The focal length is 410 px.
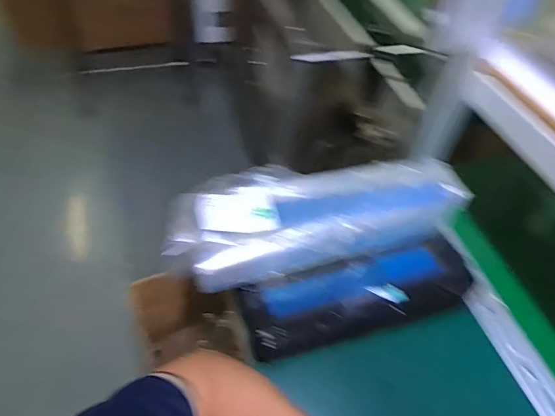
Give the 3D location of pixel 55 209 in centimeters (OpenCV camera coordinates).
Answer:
(-108.5, 0.8, 197.7)

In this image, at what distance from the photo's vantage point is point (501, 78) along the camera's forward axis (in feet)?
1.55

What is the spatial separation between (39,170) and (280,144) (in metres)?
1.21

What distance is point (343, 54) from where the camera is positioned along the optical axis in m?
0.74

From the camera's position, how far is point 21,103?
1588 mm

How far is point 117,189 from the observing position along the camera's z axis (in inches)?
82.86

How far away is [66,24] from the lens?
4.847ft

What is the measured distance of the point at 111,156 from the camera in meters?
2.02

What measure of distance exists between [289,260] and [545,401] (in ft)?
1.06

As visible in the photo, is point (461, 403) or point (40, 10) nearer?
point (461, 403)

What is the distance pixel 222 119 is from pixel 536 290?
170.2 cm

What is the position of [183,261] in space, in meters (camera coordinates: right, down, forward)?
(-0.097, 0.055, 0.423)

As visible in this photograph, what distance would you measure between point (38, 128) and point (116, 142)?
36.7 centimetres

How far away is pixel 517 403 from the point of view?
1.590 ft

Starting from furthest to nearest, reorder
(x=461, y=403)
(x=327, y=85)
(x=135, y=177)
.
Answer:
(x=135, y=177) → (x=327, y=85) → (x=461, y=403)

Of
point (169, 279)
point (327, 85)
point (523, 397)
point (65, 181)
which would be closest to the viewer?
point (523, 397)

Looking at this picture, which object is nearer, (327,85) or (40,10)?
(327,85)

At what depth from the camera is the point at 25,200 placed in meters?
1.85

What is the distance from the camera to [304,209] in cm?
48.5

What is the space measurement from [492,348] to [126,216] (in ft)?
6.53

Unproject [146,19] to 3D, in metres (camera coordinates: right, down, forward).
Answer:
(-0.547, -0.790, 1.706)

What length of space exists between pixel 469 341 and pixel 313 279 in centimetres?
21.4

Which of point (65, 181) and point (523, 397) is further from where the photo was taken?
point (65, 181)
